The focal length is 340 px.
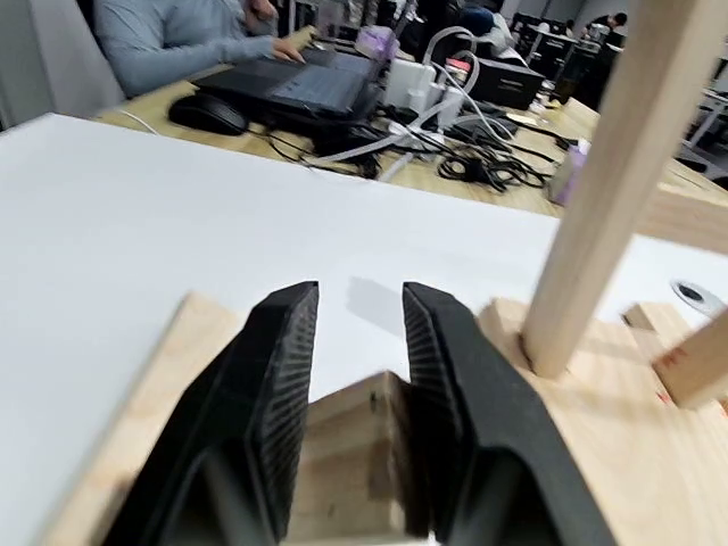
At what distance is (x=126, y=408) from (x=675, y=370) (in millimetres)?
330

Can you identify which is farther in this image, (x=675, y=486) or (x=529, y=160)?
(x=529, y=160)

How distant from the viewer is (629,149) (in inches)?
5.25

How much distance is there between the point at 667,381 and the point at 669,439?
4.6cm

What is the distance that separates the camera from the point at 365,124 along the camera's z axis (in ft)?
1.80

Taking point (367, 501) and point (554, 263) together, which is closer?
point (367, 501)

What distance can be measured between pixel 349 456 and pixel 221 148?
473mm

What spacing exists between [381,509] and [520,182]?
2.000ft

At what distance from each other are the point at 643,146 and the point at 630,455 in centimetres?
16.1

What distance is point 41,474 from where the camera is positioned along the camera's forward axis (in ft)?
0.50

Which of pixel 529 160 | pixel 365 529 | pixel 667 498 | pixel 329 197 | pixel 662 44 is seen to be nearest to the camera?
pixel 365 529

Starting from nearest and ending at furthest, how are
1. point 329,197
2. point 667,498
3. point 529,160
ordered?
point 667,498, point 329,197, point 529,160

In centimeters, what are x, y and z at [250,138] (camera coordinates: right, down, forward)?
(-16.0, -20.7, 49.3)

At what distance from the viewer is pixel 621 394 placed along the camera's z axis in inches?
8.62

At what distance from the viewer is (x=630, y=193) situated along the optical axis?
0.14 metres

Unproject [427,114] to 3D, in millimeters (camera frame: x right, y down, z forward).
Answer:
(114, -298, 609)

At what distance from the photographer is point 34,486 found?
0.489ft

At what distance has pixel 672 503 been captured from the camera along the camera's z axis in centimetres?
17.0

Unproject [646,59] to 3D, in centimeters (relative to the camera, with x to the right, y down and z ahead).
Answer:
(10.0, -7.9, 11.9)

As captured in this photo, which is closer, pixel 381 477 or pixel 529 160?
pixel 381 477

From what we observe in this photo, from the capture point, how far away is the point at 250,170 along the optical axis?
410mm

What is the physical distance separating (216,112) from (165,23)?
2.062 ft

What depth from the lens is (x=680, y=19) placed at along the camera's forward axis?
108 mm
